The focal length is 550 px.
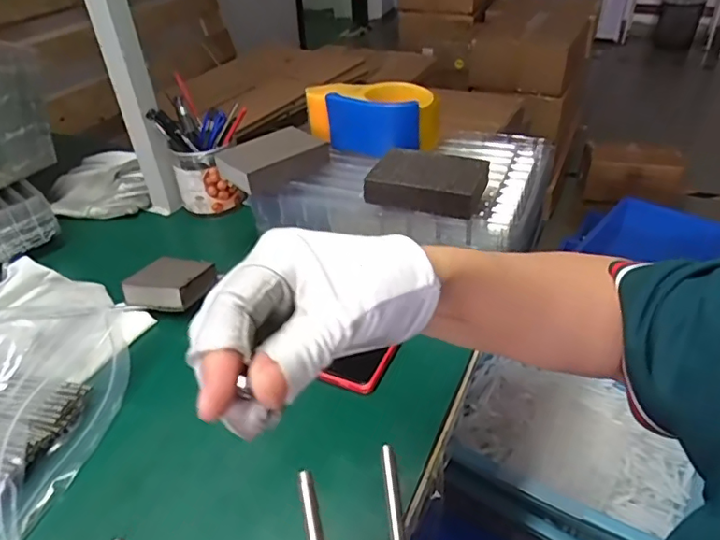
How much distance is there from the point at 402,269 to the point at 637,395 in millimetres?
197

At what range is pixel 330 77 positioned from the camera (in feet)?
4.25

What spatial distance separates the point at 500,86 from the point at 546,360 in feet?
6.38

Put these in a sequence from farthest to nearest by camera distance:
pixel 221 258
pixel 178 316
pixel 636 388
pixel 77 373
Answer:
1. pixel 221 258
2. pixel 178 316
3. pixel 77 373
4. pixel 636 388

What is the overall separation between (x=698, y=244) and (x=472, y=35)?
1.01 metres

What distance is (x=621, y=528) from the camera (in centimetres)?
61.8

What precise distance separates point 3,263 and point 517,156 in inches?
22.54

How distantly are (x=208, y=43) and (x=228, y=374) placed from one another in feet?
8.05

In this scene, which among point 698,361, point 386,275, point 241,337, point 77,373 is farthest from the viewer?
point 77,373

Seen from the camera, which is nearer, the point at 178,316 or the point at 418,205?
the point at 418,205

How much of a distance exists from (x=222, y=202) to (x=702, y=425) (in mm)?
560

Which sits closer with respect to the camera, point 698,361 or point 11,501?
point 698,361

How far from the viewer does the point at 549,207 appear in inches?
76.41

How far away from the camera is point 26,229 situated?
616 millimetres

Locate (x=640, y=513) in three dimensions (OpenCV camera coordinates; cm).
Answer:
(35.6, 31.0, 70.0)

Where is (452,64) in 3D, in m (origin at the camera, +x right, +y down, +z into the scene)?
(0.305, -0.679, 1.821)

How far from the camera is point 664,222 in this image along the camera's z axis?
1.39m

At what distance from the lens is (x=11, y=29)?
152.9 centimetres

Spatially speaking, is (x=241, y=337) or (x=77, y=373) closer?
(x=241, y=337)

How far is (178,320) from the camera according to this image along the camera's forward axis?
55.0 centimetres

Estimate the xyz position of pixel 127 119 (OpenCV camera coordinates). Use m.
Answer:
(-0.268, -0.174, 0.634)

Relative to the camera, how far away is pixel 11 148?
628 millimetres

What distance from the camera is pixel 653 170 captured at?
5.691 ft
